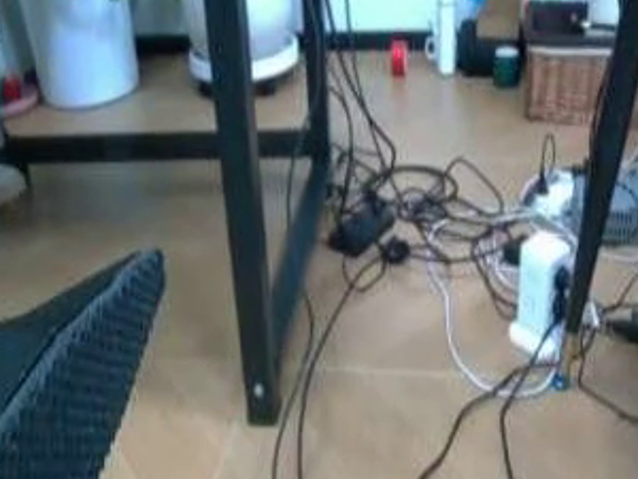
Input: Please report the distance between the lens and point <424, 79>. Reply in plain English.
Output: 246 centimetres, roughly.
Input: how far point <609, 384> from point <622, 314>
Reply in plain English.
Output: approx 18 centimetres
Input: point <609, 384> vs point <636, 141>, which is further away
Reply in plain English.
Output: I'd go with point <636, 141>.
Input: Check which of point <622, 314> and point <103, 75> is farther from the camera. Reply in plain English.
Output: I think point <103, 75>.
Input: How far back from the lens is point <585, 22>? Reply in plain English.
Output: 207 centimetres from the camera.
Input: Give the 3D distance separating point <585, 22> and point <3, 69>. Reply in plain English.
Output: Looks like 199 centimetres.
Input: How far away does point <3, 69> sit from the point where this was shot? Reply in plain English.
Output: About 256 centimetres from the camera.
